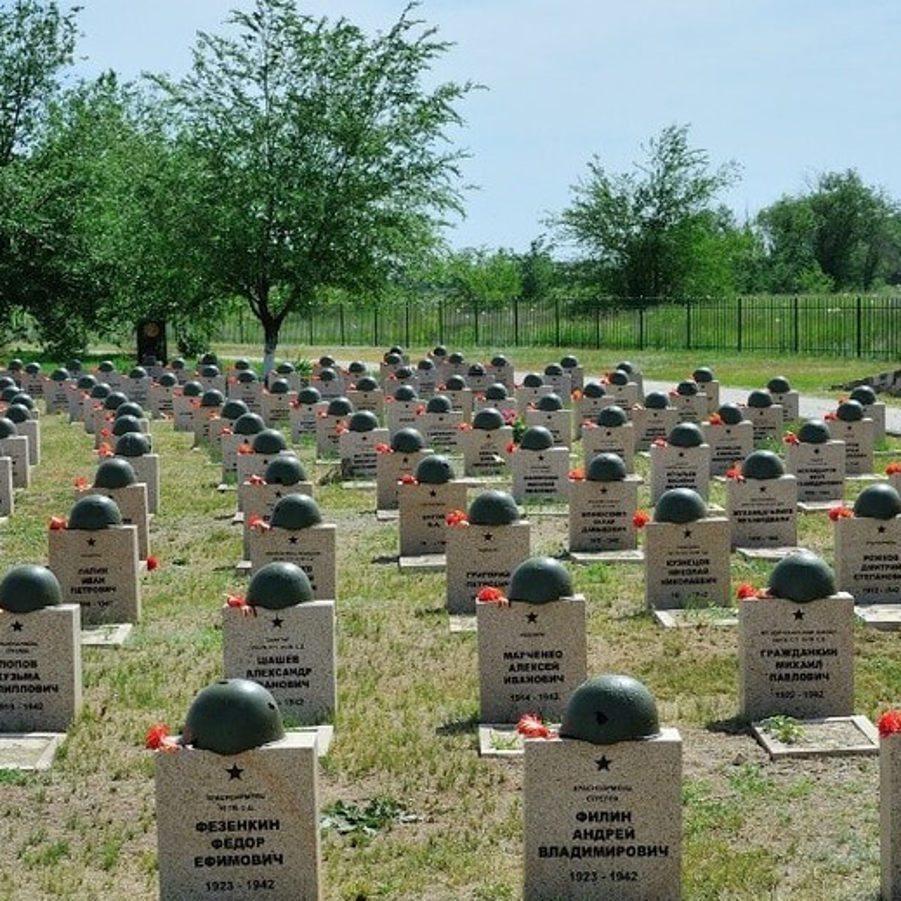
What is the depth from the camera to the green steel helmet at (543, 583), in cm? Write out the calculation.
Opposite edges: (505, 591), (573, 590)
Actual size across the view ~ 38.8 cm
Size in pixels = sqrt((573 - 505)**2 + (591 - 590)**2) = 68 px
Focal length ~ 2070 px
Depth = focal length * actual size / size in pixels = 2070 * 38.8 / 68 = 1181.1 cm
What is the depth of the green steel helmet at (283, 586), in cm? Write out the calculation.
Opposite edges: (245, 593), (314, 593)
Actual size across the view ~ 39.4 cm
Size in pixels = 314 - 245 = 69 px
Depth = focal length * actual size / size in pixels = 2070 * 39.4 / 69 = 1182.0 cm
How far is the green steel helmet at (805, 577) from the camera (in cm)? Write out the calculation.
Opposite edges: (765, 591), (837, 591)
Actual size across the view ~ 41.2 cm
Size in pixels = 837 - 765 = 72 px
Depth = focal length * actual size / size in pixels = 2070 * 41.2 / 72 = 1184.5 cm
